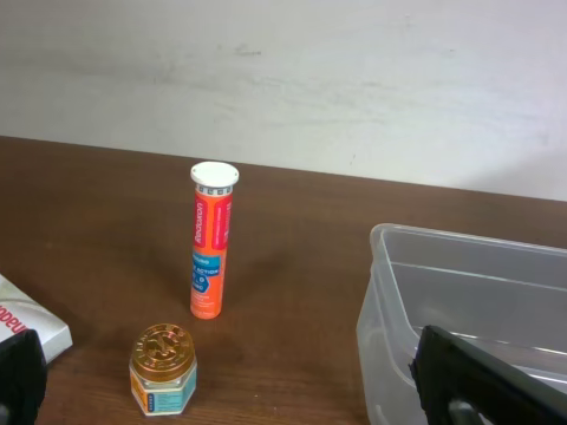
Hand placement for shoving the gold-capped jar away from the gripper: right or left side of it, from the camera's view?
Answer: right
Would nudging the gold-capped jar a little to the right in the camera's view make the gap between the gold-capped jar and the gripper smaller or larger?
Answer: smaller
